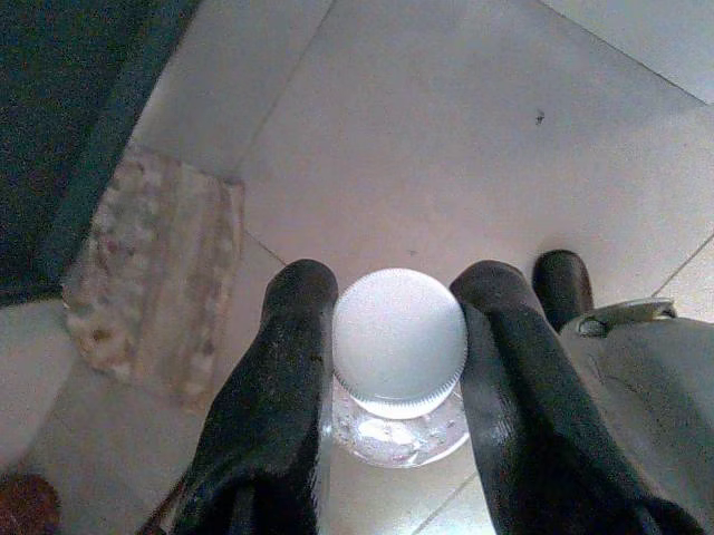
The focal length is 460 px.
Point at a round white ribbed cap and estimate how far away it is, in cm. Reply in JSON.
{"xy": [399, 341], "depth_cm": 8.6}
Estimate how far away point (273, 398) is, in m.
0.061
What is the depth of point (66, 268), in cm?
81.9
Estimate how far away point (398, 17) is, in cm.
61.8
